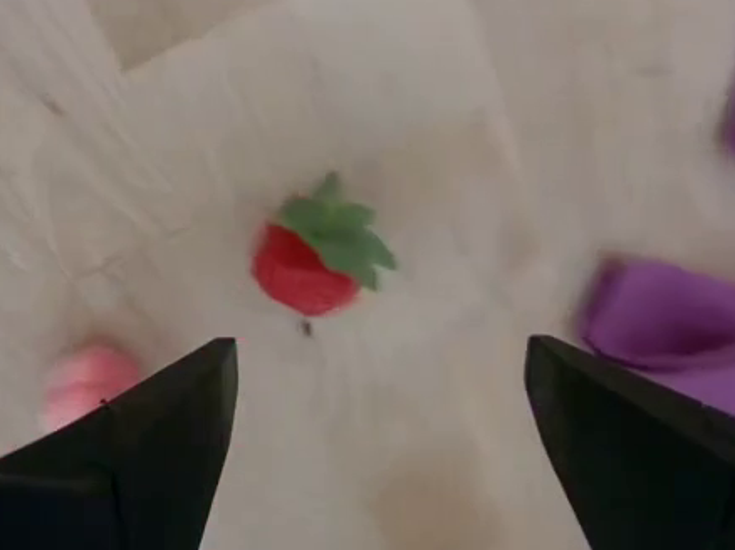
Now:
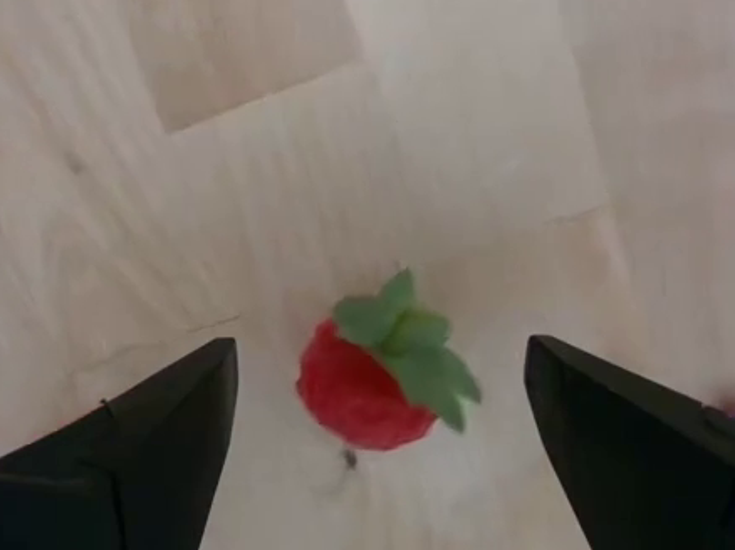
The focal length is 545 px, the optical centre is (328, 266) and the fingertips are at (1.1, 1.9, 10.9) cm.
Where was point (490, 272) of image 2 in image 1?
[404, 168]
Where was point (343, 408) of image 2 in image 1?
[293, 287]
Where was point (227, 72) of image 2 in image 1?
[167, 15]
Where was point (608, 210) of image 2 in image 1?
[499, 110]
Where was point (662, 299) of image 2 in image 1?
[549, 180]
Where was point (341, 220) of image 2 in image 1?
[277, 134]
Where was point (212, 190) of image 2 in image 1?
[167, 117]
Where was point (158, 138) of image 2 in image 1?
[116, 77]
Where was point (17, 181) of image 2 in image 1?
[5, 123]
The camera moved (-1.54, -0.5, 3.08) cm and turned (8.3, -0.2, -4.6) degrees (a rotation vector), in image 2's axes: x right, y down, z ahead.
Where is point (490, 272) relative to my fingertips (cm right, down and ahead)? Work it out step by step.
Match in image 1: (404, 168)
Lens distortion: small
Without the rotation = (404, 168) rotated by (-8.3, 0.2, 4.6) degrees = (409, 254)
Disparity in x = 409 - 490 = -81 px
Pixels from centre = 409 - 328 = 81 px
Depth = (focal length * move right - pixels from centre * move ahead) / disparity = (545 * (-1.54) - 81 * 3.08) / (-81) = (-839.3 - 249.48) / (-81) = -1088.78 / (-81) = 13.4 cm
Right of the camera = (x - centre x) * depth / focal length = (490 - 328) * 13.4 / 545 = 4.0 cm
Down from the camera = (y - centre y) * depth / focal length = (272 - 266) * 13.4 / 545 = 0.1 cm
Offset = (right, down, depth) - fingertips = (4.0, 0.1, 13.4) - (1.1, 1.9, 10.9) = (2.9, -1.8, 2.5) cm
Is that point where the fingertips would close? no
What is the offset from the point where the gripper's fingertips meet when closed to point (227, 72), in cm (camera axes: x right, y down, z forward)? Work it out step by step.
Match in image 1: (167, 15)
Lens distortion: small
Without the rotation = (167, 15) rotated by (-8.3, 0.2, 4.6) degrees = (194, 94)
Disparity in x = 194 - 227 = -33 px
Pixels from centre = 194 - 328 = -134 px
Depth = (focal length * move right - pixels from centre * move ahead) / disparity = (545 * (-1.54) - (-134) * 3.08) / (-33) = (-839.3 - (-412.72)) / (-33) = -426.58 / (-33) = 12.9 cm
Right of the camera = (x - centre x) * depth / focal length = (227 - 328) * 12.9 / 545 = -2.4 cm
Down from the camera = (y - centre y) * depth / focal length = (72 - 266) * 12.9 / 545 = -4.6 cm
Offset = (right, down, depth) - fingertips = (-2.4, -4.6, 12.9) - (1.1, 1.9, 10.9) = (-3.5, -6.5, 2.0) cm
Is that point where the fingertips would close? no
